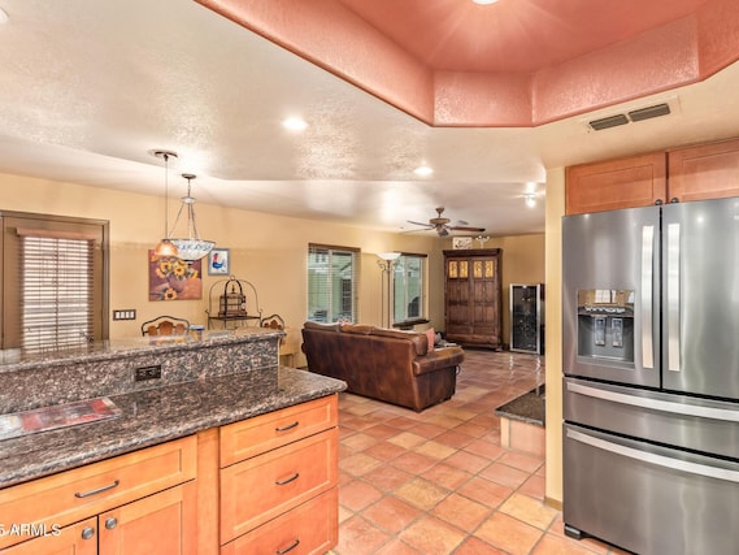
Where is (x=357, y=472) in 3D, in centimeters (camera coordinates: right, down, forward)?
(-9, 155, 309)

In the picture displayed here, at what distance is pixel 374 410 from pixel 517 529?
236 cm

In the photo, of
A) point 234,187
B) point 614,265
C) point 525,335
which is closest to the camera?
point 614,265

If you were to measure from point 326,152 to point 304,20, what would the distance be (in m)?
1.14

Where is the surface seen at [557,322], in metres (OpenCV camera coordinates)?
(1.27, 0.31, 2.56)

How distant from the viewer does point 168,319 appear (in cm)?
507

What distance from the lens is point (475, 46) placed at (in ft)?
5.42

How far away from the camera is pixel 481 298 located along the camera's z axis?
853 centimetres

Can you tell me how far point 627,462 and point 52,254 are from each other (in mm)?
5391

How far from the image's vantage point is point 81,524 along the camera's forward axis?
1.31 metres

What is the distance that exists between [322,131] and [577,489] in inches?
99.4

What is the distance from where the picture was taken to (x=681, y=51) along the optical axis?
4.75 feet

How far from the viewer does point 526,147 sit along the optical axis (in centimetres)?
225

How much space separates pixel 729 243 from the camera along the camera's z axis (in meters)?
1.76

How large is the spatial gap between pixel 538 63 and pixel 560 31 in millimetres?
247

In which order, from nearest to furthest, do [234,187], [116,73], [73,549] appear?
[73,549], [116,73], [234,187]

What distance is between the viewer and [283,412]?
73.7 inches

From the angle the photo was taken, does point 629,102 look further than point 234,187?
No

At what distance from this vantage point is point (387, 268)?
322 inches

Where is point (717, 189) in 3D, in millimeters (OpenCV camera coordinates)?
(1820, -461, 1955)

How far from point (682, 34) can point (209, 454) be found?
2.50 m

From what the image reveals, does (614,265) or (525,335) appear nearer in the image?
(614,265)

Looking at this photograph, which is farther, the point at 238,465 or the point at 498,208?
the point at 498,208
